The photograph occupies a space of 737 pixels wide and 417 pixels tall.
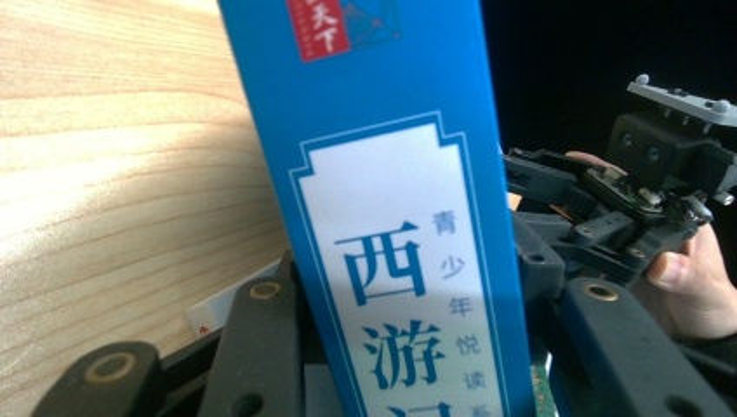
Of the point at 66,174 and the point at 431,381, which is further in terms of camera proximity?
the point at 66,174

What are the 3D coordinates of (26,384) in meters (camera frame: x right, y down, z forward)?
(-0.082, 0.042, 0.090)

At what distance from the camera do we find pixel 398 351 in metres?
0.070

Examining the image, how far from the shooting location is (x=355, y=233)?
0.064 m

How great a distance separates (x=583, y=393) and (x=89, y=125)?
0.151 metres

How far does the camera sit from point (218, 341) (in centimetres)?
7.4

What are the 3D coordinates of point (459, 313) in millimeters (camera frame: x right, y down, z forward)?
(16, 19, 67)

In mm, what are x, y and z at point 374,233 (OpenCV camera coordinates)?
(1, 4, 64)

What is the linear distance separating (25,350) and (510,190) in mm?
228

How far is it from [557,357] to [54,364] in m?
0.119

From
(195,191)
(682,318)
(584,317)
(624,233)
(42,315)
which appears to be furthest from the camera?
(682,318)

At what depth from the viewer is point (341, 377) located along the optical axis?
7.3cm

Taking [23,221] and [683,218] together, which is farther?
[683,218]

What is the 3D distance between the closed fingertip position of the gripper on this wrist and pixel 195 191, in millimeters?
81

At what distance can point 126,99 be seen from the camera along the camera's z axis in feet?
0.435

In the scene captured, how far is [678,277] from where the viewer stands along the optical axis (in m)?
0.195

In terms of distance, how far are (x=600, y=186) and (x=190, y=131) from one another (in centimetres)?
21.9

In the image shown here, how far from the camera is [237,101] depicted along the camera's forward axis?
0.172 metres

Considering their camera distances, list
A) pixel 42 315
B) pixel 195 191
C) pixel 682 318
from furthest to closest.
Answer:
1. pixel 682 318
2. pixel 195 191
3. pixel 42 315

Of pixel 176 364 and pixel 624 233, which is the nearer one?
pixel 176 364

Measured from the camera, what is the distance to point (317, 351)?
0.077 metres

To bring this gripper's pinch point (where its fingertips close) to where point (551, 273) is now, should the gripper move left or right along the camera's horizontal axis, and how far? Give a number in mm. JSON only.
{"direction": "right", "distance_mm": 27}

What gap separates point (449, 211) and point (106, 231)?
0.351 feet

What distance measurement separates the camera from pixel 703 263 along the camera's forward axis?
0.211m

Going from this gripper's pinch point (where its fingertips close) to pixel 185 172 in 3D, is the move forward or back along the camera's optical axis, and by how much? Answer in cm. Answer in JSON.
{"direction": "forward", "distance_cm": 2.7}

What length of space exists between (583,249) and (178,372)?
17.1 cm

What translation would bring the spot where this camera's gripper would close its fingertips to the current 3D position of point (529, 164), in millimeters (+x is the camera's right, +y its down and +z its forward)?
(89, -35, 119)
